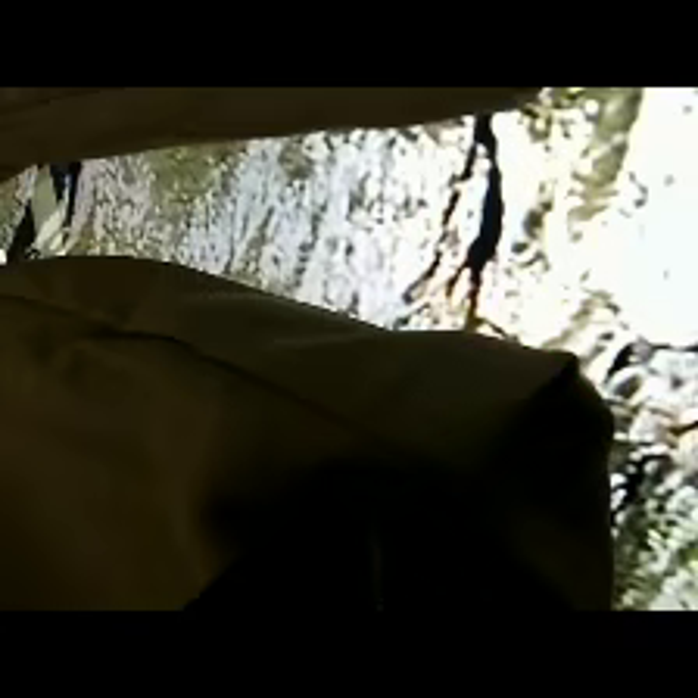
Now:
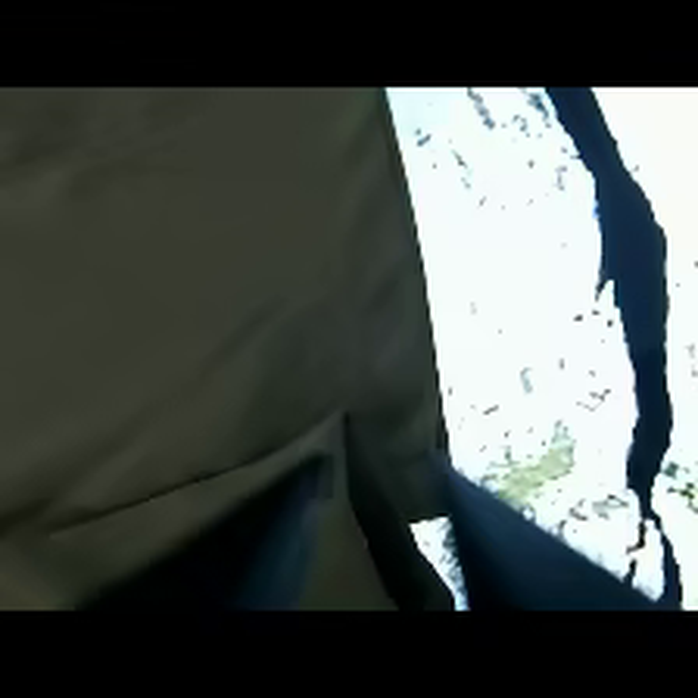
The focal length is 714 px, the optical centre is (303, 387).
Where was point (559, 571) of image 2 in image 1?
on the gripper
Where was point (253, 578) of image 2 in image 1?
on the gripper
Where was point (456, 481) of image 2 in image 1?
on the gripper
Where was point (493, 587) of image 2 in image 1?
on the gripper
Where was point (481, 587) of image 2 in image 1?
on the gripper
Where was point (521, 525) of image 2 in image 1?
on the gripper
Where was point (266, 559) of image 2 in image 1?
on the gripper
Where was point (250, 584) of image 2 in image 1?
on the gripper
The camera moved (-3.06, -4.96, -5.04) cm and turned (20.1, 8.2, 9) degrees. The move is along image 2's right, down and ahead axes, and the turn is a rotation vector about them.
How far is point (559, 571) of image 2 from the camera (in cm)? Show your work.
Same point in image 1: it moves with the camera, so can't triangulate
Depth by eye: about 10.8 cm
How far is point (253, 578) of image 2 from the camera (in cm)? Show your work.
Same point in image 1: it moves with the camera, so can't triangulate
Depth by eye: about 10.7 cm
